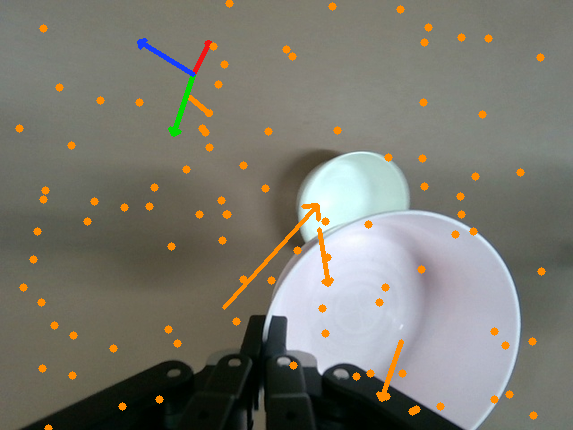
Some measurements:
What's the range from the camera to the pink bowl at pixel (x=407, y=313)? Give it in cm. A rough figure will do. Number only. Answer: 19
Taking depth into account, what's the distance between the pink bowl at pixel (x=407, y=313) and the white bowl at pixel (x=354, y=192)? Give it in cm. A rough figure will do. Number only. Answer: 21
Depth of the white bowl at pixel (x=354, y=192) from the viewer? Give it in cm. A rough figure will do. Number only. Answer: 38
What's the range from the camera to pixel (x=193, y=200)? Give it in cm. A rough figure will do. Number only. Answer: 35
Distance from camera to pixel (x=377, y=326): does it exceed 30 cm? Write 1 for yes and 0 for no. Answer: 0
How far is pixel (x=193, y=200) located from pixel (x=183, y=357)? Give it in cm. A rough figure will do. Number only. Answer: 18
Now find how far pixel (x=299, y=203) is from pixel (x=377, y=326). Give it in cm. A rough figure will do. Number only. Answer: 19
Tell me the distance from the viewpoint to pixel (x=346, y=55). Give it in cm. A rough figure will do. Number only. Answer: 35
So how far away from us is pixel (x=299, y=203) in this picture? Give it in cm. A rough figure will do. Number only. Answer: 36
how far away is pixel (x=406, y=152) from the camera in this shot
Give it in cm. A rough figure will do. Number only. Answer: 40
